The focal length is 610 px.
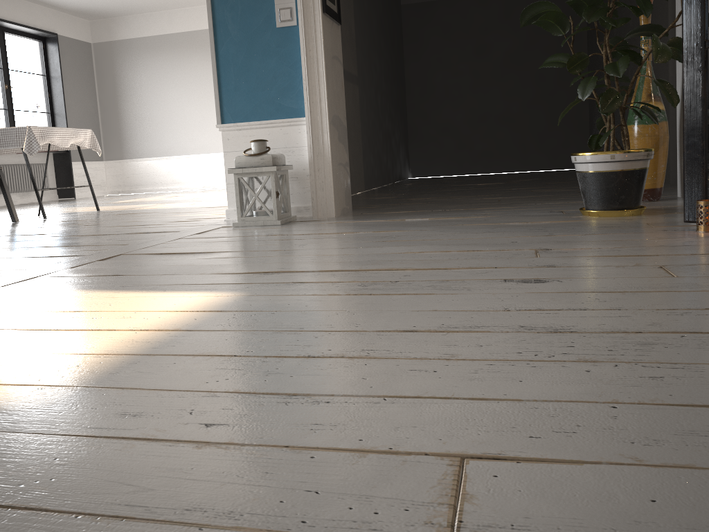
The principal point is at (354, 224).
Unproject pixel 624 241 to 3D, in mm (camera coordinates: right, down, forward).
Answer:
(907, 58, 2056)

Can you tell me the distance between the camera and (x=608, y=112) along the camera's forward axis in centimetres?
269

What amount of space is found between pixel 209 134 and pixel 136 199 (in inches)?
102

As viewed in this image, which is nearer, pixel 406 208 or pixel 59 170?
pixel 406 208

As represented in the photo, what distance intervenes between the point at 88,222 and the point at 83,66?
6.93 meters

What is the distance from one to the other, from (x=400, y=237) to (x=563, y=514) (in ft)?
6.54

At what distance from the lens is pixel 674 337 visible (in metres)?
1.02

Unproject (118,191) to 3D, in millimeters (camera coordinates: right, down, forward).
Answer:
(-4137, -571, 10748)

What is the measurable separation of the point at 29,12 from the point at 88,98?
5.43 feet

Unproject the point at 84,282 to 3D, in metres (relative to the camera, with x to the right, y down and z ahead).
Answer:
(-0.85, 0.18, 1.93)

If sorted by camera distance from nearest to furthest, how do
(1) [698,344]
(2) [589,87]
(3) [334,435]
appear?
1. (3) [334,435]
2. (1) [698,344]
3. (2) [589,87]

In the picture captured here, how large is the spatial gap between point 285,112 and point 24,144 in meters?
2.71

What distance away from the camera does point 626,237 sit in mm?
2139

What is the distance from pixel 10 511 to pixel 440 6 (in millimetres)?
9372

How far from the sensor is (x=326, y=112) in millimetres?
3553

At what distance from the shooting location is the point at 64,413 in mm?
857

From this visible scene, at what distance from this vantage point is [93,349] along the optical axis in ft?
3.84

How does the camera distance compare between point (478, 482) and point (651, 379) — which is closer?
point (478, 482)

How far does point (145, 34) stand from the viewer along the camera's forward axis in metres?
10.3

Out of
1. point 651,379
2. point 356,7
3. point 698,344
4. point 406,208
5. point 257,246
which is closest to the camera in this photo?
point 651,379

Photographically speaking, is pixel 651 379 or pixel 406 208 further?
pixel 406 208

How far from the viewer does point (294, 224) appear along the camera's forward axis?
10.9ft

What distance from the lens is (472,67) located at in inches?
359
